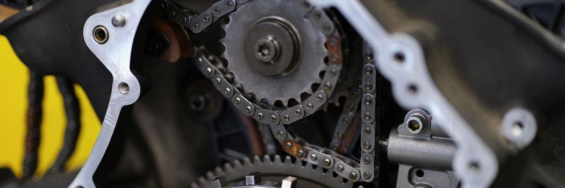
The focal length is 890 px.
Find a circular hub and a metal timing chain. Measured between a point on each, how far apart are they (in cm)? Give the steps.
Circular hub: pixel (272, 46), depth: about 50.4 cm
Metal timing chain: pixel (369, 118), depth: about 51.4 cm
Difference in the image plane: about 6.9 cm
Depth difference = 51.4 - 50.4 = 1.0 cm
Distance = sqrt(difference in the image plane^2 + depth difference^2) = sqrt(6.9^2 + 1.0^2) = 7.0 cm
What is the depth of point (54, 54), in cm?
56.8
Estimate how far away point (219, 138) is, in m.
0.665
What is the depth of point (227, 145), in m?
0.668
